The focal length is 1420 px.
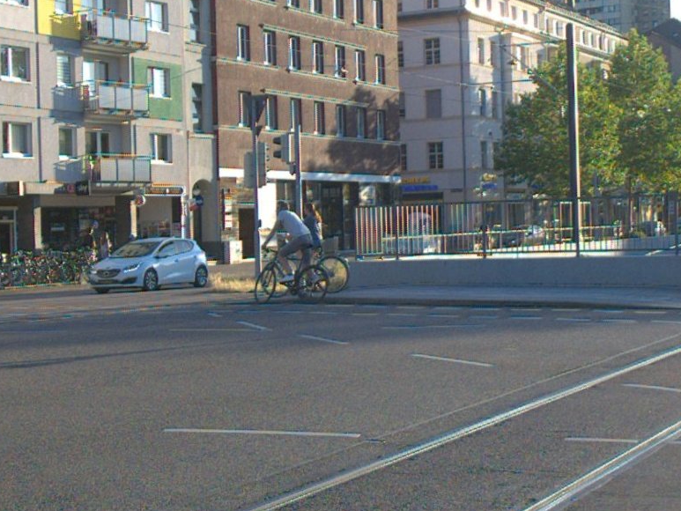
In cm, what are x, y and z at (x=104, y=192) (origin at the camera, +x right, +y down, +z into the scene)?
(-985, -252, 5903)

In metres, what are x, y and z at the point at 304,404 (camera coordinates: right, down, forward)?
(-0.30, 1.18, 11.81)

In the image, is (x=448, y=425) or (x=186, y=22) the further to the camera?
(x=186, y=22)

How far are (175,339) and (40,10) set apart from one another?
1568 inches

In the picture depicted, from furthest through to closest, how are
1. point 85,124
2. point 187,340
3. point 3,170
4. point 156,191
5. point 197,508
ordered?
point 156,191, point 85,124, point 3,170, point 187,340, point 197,508

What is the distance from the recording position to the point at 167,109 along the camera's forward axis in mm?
63332

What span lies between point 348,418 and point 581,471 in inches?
107

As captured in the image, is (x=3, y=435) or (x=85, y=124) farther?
(x=85, y=124)

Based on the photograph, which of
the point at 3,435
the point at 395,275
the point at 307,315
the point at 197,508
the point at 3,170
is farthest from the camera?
the point at 3,170

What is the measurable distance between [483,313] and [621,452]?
12.7 m

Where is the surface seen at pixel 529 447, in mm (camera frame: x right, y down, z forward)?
(1255, 1217, 9579)

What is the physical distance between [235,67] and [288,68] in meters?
5.31

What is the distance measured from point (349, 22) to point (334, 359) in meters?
65.7

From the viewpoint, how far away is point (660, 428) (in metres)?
10.4

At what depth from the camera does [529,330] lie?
18670mm

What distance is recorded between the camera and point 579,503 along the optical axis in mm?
7681

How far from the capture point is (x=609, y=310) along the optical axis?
22.3 m

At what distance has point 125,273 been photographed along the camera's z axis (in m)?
39.0

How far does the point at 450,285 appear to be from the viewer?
28597 mm

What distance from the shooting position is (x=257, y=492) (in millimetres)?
8363

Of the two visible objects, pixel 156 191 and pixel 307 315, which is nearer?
pixel 307 315

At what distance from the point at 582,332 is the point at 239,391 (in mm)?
6835

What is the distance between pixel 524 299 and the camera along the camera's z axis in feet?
80.7
